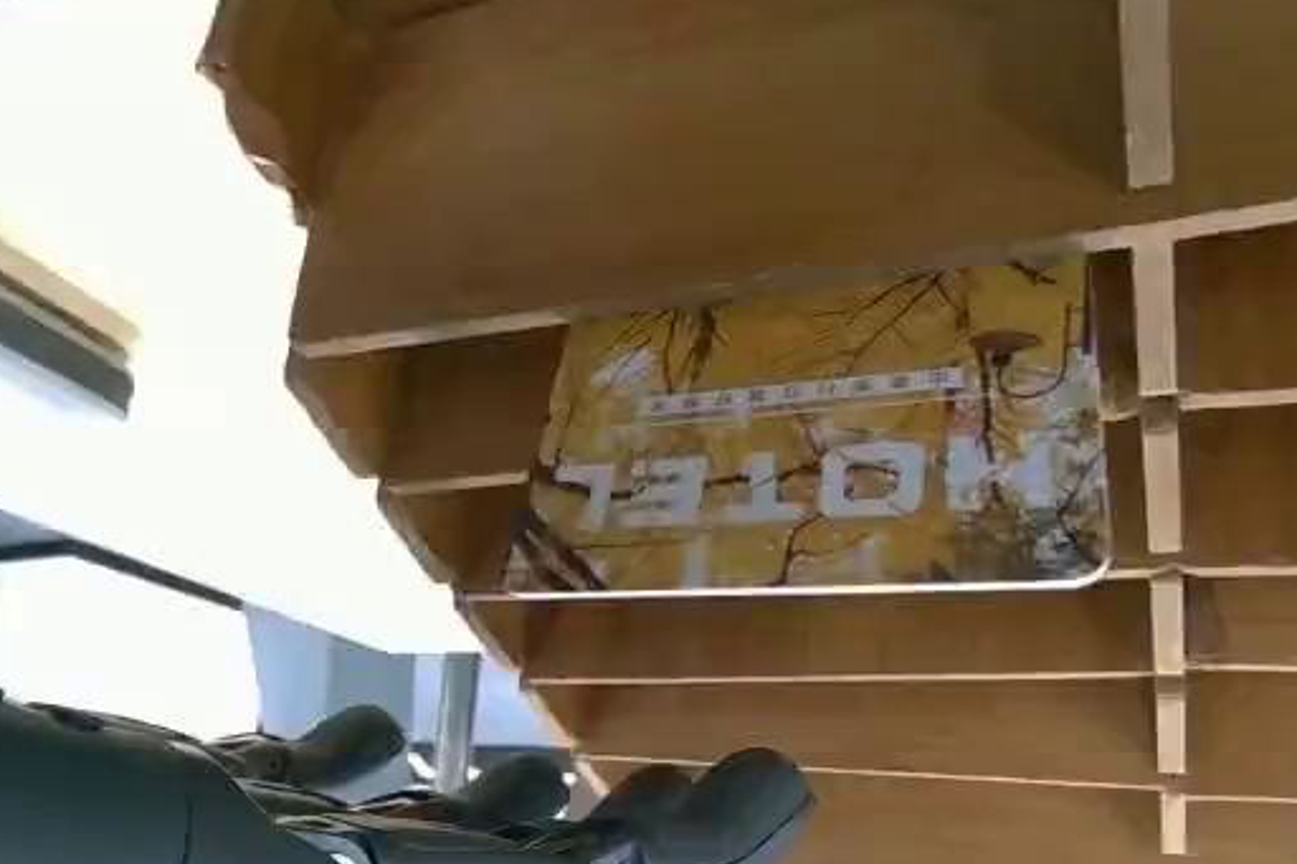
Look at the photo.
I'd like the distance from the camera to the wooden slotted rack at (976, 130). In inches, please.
Around 4.1 in.
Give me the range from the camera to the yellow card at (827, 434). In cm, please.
Roughly 10.0 cm.
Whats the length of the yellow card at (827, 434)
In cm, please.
About 5.1 cm, I think.
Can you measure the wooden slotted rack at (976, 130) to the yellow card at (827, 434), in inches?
Close to 1.3 in.
